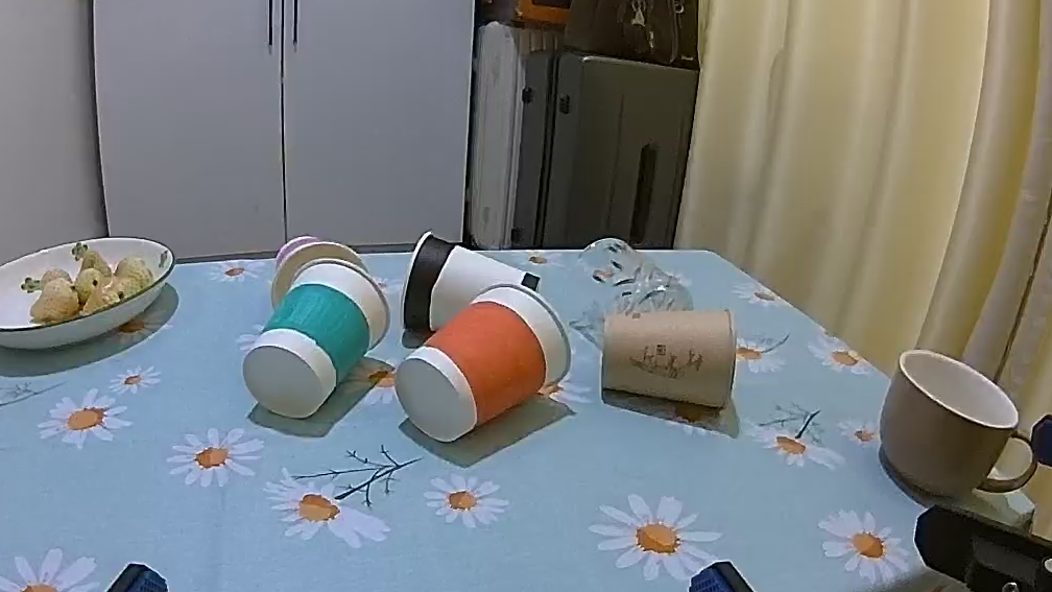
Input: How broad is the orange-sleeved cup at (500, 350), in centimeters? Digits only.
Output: 6.4
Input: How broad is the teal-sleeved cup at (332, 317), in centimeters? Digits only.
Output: 6.1
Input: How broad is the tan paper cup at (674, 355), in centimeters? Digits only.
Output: 5.8
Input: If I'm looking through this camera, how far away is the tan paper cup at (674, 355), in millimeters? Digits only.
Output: 394
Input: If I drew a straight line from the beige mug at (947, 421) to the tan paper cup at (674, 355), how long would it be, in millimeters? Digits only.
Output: 189
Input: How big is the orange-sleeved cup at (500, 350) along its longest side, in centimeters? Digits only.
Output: 11.0
